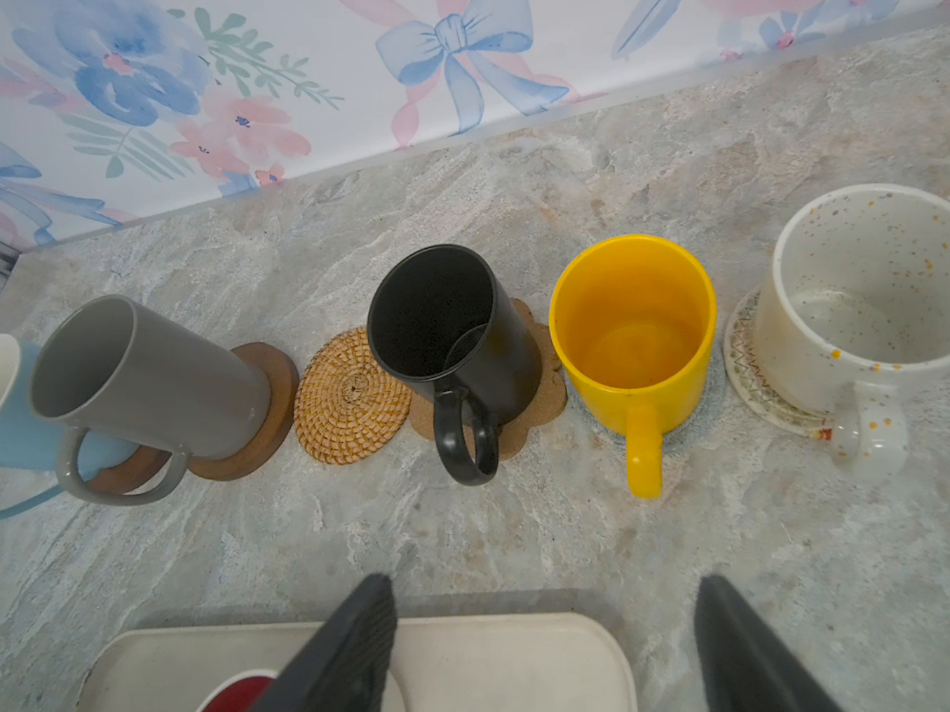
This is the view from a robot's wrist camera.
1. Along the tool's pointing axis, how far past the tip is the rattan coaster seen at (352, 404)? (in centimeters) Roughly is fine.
25 cm
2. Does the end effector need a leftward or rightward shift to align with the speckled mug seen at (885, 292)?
right
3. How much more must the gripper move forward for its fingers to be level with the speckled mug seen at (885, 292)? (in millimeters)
190 mm
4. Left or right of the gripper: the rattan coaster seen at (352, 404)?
left
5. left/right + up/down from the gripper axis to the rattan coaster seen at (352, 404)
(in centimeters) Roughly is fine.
left 15 cm; down 13 cm
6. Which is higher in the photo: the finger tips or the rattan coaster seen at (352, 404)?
the rattan coaster seen at (352, 404)
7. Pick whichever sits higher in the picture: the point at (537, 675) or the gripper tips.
the gripper tips
